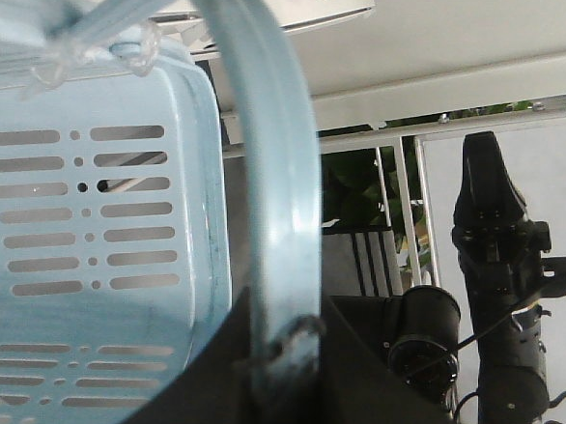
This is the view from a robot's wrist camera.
Question: Is the surface at (110, 81) or the surface at (493, 360) the nearer one?
Answer: The surface at (110, 81).

Question: What's the range from the camera to the surface at (536, 254)? Roughly is fine.
Answer: 394 mm.

Question: So which is further, the surface at (216, 390) or the surface at (94, 227)?
Answer: The surface at (94, 227).

Question: What distance separates the surface at (262, 255) from the camera? Roughly is fine.
Answer: 71 mm.

Question: Where along the depth axis is the surface at (148, 109), counting from the camera? Roughly is fine.
Answer: 298 mm.

Question: What distance separates the surface at (216, 390) from the surface at (94, 227)? Roughly is fine.
Answer: 269 mm.

